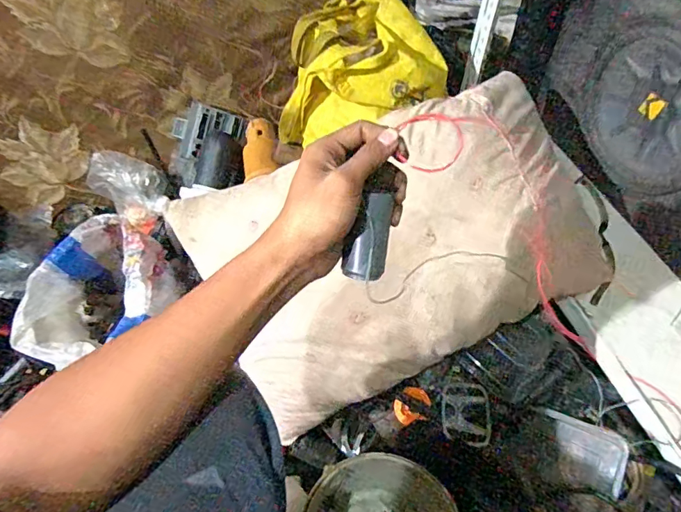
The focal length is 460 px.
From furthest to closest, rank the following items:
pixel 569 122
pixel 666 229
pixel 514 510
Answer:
pixel 569 122
pixel 666 229
pixel 514 510

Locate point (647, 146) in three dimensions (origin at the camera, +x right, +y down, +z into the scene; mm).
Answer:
(483, -172, 724)

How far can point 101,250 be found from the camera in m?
0.754

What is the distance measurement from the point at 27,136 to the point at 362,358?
0.692 m

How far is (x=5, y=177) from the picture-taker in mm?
822

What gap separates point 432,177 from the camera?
0.601 metres

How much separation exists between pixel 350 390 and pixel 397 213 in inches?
13.32

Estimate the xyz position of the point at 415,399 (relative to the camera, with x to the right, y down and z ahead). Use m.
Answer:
(0.118, 0.226, 0.726)

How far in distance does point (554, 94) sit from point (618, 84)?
0.114 metres

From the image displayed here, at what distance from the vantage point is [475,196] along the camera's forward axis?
597 mm

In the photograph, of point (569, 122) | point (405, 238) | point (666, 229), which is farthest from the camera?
point (569, 122)

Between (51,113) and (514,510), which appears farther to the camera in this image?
(51,113)

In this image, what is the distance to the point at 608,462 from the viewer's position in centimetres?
61.4

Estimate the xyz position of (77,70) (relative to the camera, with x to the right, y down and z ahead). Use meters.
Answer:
(-0.443, -0.312, 0.775)

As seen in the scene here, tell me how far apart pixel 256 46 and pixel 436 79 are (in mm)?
351

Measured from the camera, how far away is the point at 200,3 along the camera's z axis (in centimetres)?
78.5

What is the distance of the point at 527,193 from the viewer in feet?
2.006

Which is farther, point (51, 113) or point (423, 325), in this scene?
point (51, 113)

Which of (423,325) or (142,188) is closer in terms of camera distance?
(423,325)

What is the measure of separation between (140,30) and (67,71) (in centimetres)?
13.9

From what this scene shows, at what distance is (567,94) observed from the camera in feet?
2.639

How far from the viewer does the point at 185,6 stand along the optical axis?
2.571 ft

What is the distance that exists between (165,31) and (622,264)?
0.865 metres
